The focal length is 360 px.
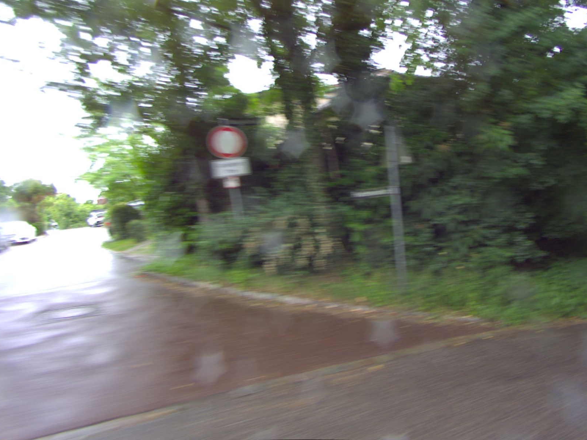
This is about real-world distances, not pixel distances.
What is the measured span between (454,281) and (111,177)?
1188 cm

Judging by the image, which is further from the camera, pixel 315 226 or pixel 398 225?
pixel 398 225

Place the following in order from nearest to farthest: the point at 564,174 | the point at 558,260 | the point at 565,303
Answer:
the point at 565,303, the point at 564,174, the point at 558,260

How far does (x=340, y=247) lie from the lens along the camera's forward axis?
7.15 metres

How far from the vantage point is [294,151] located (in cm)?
686

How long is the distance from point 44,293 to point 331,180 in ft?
18.5

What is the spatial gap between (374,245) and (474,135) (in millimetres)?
2770

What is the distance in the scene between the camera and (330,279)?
645cm

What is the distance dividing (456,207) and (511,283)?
1.54 metres

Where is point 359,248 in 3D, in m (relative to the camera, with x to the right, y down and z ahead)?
(1.19, 0.48, 6.44)

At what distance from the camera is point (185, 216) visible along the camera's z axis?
28.8 feet

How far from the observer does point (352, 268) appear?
263 inches

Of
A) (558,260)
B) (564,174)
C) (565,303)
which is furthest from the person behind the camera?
(558,260)

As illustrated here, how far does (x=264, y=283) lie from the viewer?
20.7 feet

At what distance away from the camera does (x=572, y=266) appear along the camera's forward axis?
7.01 metres

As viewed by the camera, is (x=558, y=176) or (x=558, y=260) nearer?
(x=558, y=176)

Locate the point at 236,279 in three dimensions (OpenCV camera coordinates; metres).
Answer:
(-1.04, 1.04, 6.63)

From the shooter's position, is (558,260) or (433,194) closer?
(433,194)

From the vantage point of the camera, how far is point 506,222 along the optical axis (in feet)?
21.3

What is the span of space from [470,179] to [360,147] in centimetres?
213

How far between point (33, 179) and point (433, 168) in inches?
1681

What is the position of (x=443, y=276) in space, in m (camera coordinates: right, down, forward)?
(2.76, 1.01, 6.53)

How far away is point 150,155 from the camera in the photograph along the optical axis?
30.1 feet
